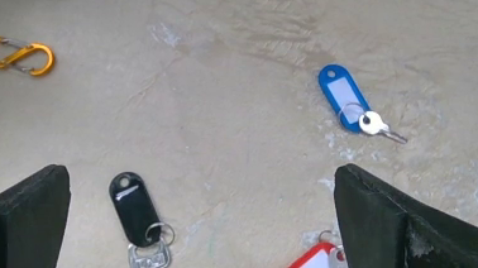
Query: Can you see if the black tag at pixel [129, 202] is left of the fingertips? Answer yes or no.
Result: Yes
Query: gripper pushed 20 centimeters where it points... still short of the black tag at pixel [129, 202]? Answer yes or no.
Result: No
